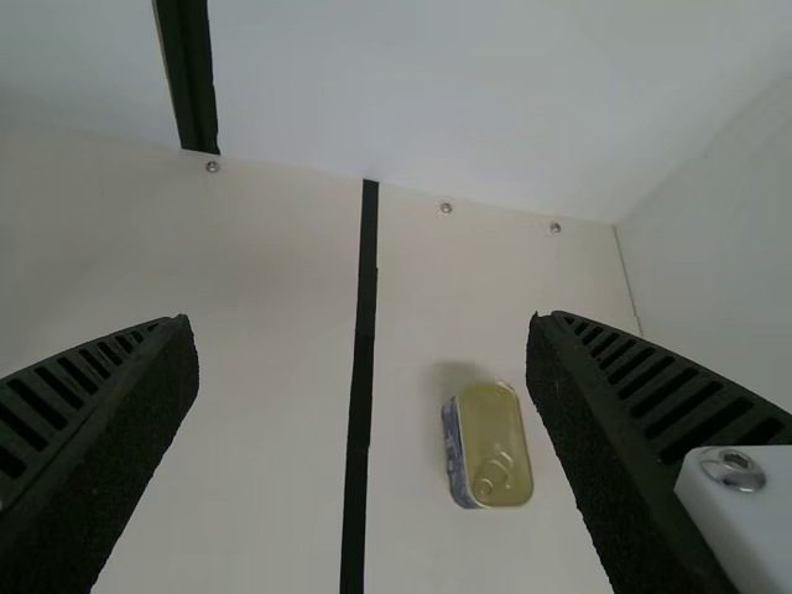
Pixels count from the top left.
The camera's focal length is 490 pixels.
**will need to grip the gold-lidded tin, how wide is it
Give it in inches.**
3 inches

**How much distance separates the camera from the gold-lidded tin, in inches?**
15 inches

